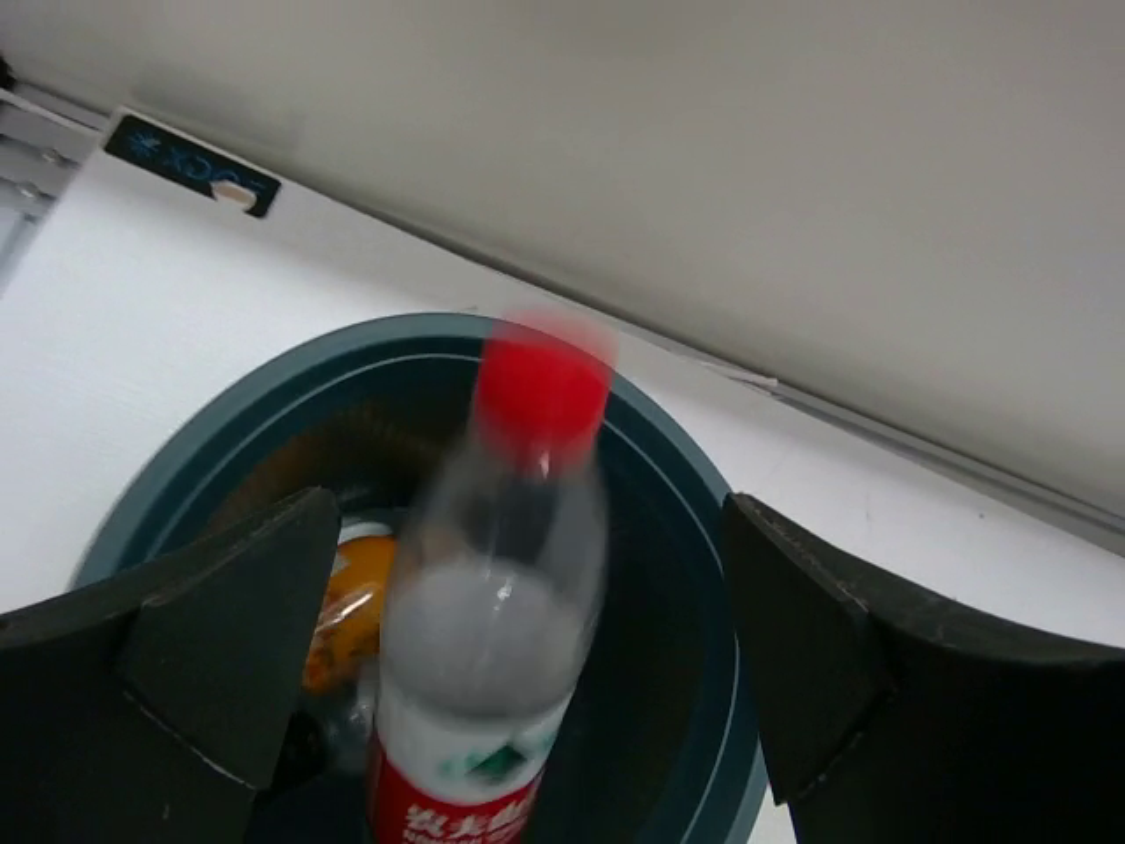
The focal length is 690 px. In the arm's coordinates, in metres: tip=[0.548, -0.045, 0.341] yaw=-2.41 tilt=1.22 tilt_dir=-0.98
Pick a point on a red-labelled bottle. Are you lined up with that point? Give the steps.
Red-labelled bottle: at (498, 579)
Spot straight below the gripper: (461, 541)
Error right in the image ≈ 0.010 m
Error up in the image ≈ -0.011 m
Image right, in the arm's axes = (cos(yaw), sin(yaw)) = (cos(-2.41), sin(-2.41)) = (-0.744, -0.668)
Image up, in the arm's axes = (-sin(yaw), cos(yaw)) = (0.668, -0.744)
Move = error right × image right + error up × image up = 0.010 × (-0.744, -0.668) + (-0.011) × (0.668, -0.744) = (-0.015, 0.002) m
New position = tip + move = (0.548, -0.045) + (-0.015, 0.002) = (0.533, -0.043) m
Distance to move = √((-0.015)² + 0.002²) = 0.015 m
Lined up (within 0.02 m)? 0.015 < 0.02, so yes
